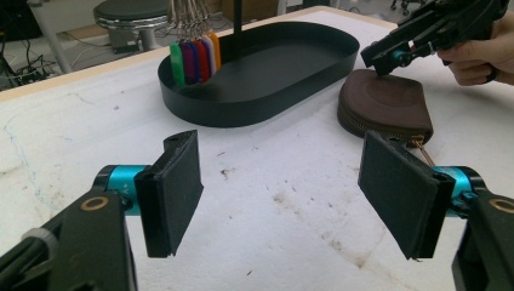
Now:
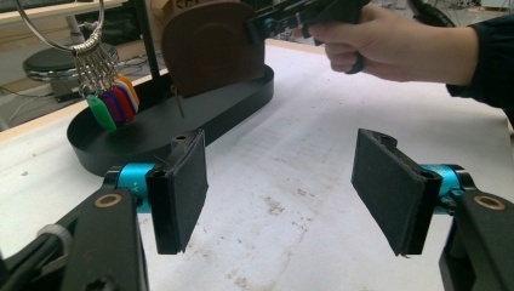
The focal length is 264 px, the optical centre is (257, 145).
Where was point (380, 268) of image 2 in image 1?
hidden
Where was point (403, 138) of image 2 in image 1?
[502, 133]
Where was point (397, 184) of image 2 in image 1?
on the gripper
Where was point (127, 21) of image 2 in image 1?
out of view
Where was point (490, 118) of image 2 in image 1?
out of view
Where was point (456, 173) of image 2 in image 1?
on the gripper
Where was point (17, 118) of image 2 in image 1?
[78, 63]
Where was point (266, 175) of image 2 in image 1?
[350, 146]
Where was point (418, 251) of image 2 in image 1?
on the gripper
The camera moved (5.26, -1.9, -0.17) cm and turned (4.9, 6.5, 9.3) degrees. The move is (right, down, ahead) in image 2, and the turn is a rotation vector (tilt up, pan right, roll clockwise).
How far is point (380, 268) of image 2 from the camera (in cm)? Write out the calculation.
Match in image 1: hidden, so can't triangulate
Estimated depth: about 18.4 cm
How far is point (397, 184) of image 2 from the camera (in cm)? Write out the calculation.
Match in image 1: it moves with the camera, so can't triangulate
Estimated depth: about 8.1 cm
